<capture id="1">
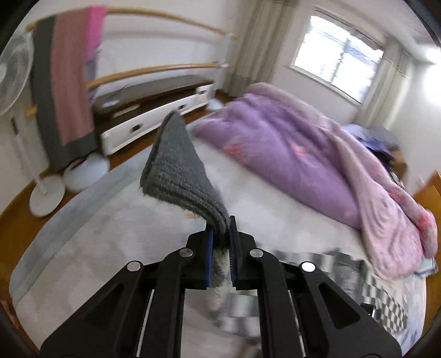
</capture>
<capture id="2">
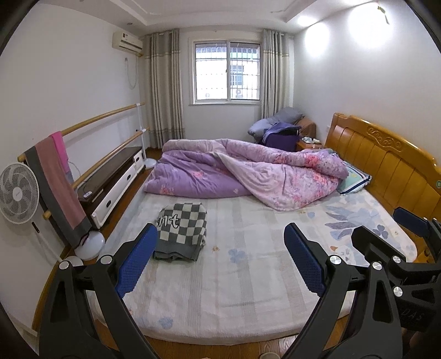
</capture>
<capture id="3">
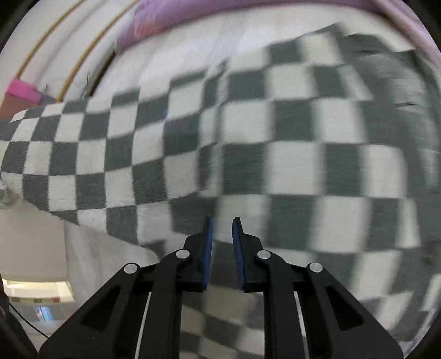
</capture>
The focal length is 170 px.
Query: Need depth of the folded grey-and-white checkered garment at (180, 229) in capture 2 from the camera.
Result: Around 31.7in.
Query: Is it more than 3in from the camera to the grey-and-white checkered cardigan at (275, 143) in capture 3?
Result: yep
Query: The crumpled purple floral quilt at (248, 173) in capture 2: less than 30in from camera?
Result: nope
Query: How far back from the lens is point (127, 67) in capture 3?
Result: It's about 13.3in away.
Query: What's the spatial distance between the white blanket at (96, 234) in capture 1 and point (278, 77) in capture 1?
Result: Straight line: 116.2in.
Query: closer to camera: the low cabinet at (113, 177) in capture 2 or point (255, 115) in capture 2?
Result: Should be the low cabinet at (113, 177) in capture 2.
